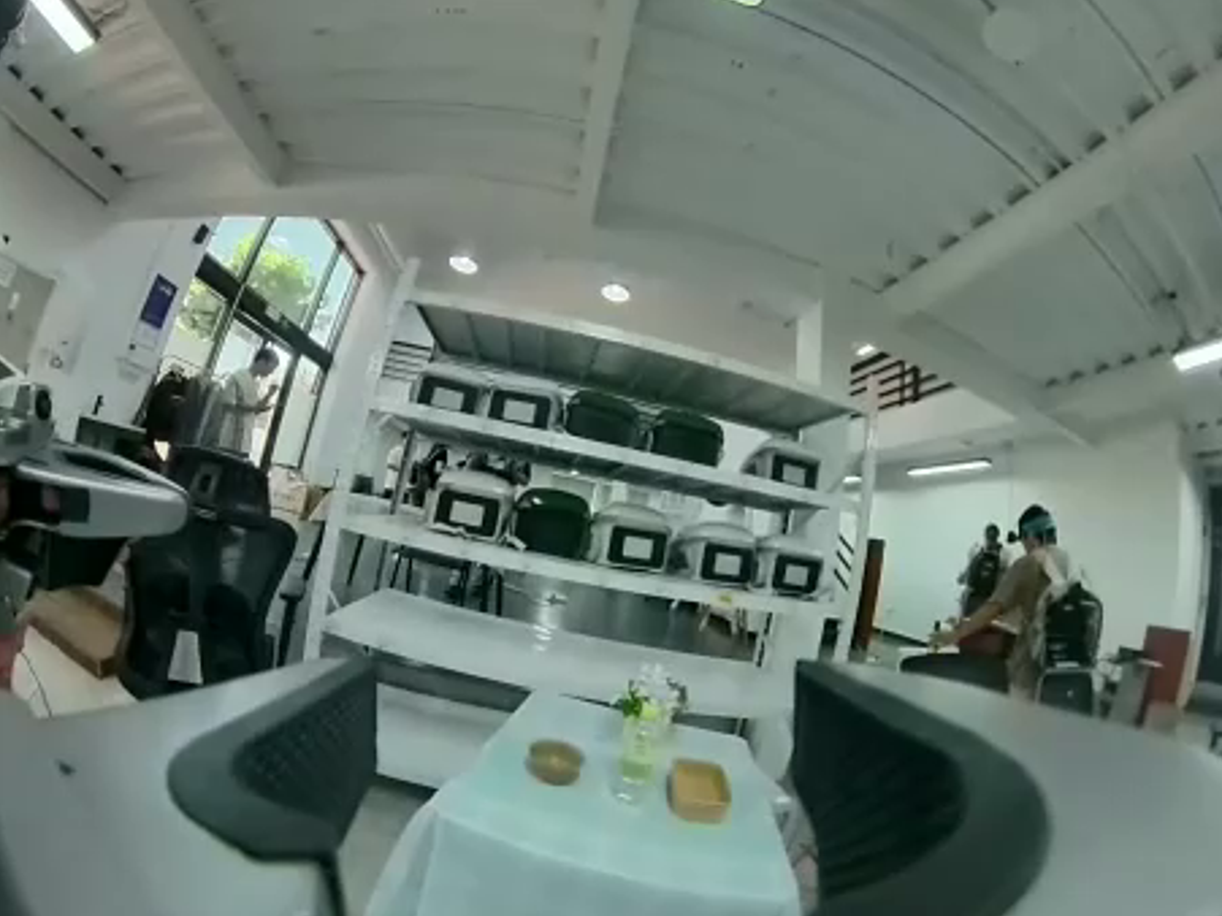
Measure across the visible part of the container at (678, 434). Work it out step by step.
Real size ≈ 28.8 cm
Edges: (650, 427), (721, 445)
Apparent size = √((721 - 650)² + (445 - 427)²) = 73 px
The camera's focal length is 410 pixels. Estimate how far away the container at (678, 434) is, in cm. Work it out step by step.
Depth = focal length × real size / apparent size = 410 × 28.8 / 73 = 161.8 cm
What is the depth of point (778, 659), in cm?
180.4
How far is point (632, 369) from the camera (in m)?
1.686
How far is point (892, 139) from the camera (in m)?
1.135
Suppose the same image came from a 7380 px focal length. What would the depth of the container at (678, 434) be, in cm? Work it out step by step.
Depth = focal length × real size / apparent size = 7380 × 28.8 / 73 = 2911.6 cm
